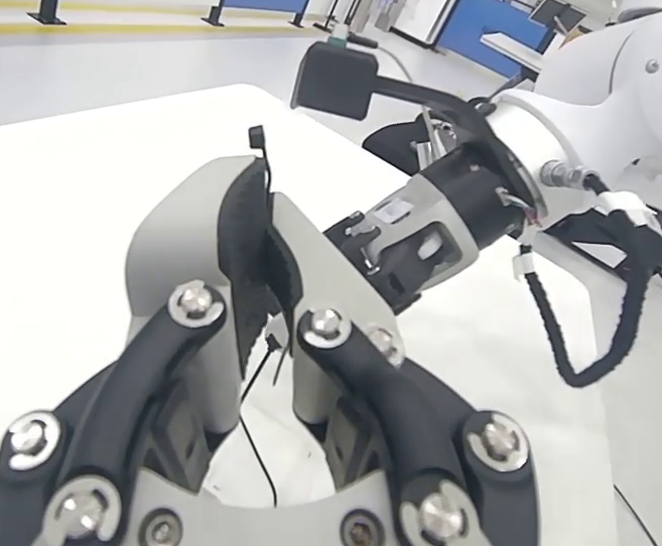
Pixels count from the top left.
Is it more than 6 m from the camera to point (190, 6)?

Nope

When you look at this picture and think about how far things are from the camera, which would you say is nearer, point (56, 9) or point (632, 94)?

point (632, 94)

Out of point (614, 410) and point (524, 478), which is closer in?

point (524, 478)

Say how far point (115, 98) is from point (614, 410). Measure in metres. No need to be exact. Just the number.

2.1

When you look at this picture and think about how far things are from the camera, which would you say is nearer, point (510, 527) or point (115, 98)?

point (510, 527)

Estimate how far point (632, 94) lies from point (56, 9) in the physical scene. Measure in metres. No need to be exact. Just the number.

2.7

